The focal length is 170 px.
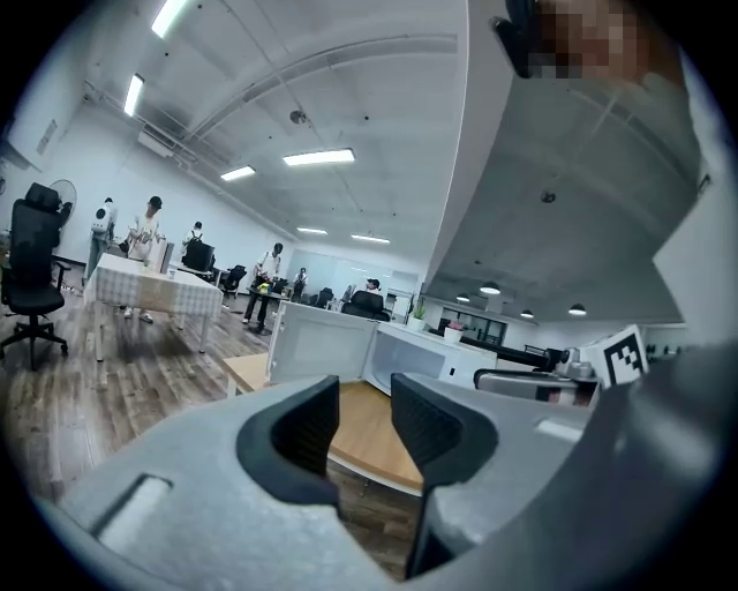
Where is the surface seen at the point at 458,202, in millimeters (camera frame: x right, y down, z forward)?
(835, -823, 1400)

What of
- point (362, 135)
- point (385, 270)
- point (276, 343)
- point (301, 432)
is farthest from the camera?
point (385, 270)

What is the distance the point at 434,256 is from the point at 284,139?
11.376ft

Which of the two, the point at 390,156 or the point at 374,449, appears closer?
the point at 374,449

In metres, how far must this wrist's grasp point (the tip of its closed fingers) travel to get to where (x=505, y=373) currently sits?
0.168

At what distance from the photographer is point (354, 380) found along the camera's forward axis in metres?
0.638

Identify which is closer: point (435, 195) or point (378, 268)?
point (435, 195)

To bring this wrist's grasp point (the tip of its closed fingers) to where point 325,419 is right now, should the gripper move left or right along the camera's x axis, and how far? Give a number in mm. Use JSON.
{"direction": "left", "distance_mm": 30}

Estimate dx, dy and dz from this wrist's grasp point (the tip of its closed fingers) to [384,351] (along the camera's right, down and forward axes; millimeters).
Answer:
(70, 217, 657)

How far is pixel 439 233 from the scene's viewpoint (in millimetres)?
2115

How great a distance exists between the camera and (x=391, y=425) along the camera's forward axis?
0.412 metres

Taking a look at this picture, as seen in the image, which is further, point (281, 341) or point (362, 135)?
point (362, 135)

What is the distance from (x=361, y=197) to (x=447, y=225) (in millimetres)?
2676

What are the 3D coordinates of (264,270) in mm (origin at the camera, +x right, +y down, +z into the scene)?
(-1917, -399, 2982)

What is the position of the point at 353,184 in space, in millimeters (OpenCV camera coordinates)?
(-301, -2328, 3415)

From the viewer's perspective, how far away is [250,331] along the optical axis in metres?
2.691

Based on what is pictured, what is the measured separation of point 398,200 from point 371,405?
157.38 inches

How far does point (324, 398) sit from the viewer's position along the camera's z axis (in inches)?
3.21

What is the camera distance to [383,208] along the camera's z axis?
4.051 metres

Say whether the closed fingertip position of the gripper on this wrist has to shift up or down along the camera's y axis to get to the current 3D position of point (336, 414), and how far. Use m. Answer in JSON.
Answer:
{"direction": "down", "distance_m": 0.020}

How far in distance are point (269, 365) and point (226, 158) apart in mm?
5022

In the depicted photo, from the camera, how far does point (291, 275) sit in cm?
549.5

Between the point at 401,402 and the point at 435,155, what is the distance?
10.643 feet

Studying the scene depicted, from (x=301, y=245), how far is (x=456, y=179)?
5.585 metres

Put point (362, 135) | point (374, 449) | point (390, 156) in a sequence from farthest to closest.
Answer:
point (390, 156) > point (362, 135) > point (374, 449)

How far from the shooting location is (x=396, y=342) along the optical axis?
2.695 ft

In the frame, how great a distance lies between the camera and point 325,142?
2.396m
